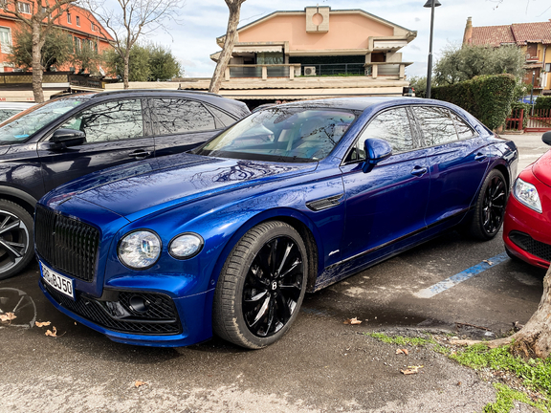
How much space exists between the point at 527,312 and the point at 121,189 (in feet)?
10.1

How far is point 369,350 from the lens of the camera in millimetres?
2853

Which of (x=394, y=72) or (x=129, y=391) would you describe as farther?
(x=394, y=72)

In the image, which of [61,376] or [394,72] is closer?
[61,376]

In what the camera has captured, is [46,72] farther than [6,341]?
Yes

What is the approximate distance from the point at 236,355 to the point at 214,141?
2123 mm

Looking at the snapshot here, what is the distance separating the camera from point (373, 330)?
10.3ft

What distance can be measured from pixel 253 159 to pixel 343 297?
1.35 metres

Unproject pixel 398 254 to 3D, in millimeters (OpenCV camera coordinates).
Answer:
(1194, 469, 4397)

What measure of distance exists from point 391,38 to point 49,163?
36347mm

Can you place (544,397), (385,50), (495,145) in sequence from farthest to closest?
(385,50) > (495,145) > (544,397)

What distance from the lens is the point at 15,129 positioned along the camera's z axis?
458cm

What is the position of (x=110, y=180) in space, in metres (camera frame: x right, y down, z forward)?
(-1.17, -0.19, 3.20)

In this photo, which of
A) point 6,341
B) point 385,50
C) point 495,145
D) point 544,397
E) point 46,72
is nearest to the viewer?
point 544,397

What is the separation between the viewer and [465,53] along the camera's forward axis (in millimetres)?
37346

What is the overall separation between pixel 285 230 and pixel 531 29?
66.7 meters

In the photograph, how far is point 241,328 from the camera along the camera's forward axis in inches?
105

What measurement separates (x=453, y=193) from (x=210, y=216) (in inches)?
111

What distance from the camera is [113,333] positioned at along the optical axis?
2.59 metres

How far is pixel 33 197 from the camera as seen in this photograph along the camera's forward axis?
13.6ft

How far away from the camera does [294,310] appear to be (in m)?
3.04

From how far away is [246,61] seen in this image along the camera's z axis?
1584 inches

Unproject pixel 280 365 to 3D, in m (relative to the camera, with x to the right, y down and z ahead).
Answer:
(0.03, 0.95, 2.70)
